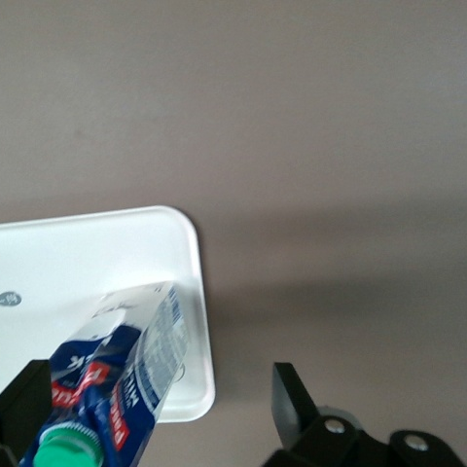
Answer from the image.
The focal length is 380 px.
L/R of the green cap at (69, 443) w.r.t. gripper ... left
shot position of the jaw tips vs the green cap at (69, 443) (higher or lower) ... higher
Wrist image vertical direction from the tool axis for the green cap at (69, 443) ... down
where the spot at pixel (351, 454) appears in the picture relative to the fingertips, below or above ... below
